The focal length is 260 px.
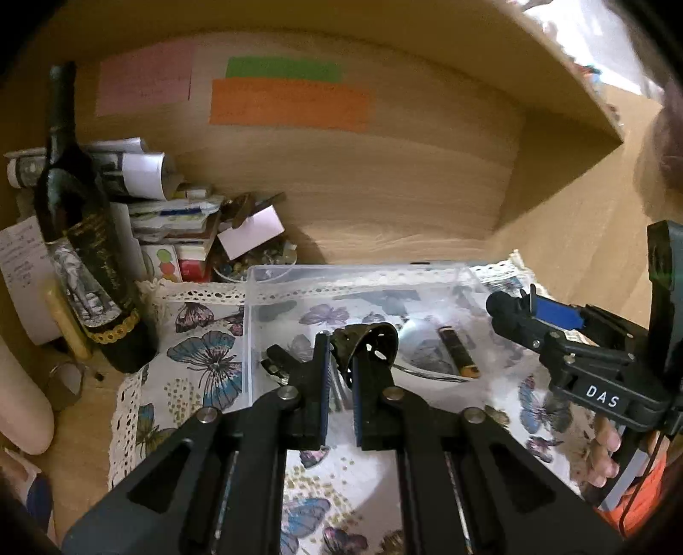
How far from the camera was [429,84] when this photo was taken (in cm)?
28.5

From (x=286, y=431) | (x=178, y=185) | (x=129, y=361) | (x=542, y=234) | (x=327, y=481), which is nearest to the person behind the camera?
(x=286, y=431)

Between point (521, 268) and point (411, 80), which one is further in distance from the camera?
point (521, 268)

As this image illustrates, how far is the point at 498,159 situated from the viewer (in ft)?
1.265

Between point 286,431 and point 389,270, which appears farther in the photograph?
point 389,270

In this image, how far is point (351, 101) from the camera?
0.283 m

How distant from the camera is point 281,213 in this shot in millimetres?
350

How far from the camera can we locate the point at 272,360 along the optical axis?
23.7 cm

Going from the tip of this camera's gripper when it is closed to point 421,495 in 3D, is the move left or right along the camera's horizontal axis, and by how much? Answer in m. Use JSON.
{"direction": "right", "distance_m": 0.017}

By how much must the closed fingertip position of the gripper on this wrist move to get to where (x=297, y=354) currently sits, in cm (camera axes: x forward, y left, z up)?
(12.2, 4.4, -4.5)

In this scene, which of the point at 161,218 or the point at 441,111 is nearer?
the point at 161,218

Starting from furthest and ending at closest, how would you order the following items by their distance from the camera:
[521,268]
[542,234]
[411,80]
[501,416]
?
[521,268] → [542,234] → [411,80] → [501,416]

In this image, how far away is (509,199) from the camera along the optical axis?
429mm

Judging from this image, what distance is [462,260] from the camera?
501 millimetres

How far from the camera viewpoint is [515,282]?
414mm

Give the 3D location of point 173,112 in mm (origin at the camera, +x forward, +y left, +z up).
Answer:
(223, 204, 199)

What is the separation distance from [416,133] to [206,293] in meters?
0.348

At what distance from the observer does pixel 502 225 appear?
454 millimetres

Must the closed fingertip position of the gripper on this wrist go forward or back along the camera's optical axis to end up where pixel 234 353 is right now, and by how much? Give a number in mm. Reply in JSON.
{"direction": "forward", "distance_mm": 104}

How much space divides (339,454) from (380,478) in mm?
39

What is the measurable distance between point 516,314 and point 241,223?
25.9 cm

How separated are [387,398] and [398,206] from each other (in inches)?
14.17

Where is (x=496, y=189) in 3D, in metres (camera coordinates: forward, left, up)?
(0.424, -0.299, 0.166)

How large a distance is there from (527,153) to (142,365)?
65.8 cm

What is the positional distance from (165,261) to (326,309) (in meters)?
0.191

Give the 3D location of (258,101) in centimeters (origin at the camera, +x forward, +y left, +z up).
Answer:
(25.3, 10.1, 20.9)

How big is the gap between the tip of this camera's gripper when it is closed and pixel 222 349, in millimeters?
161
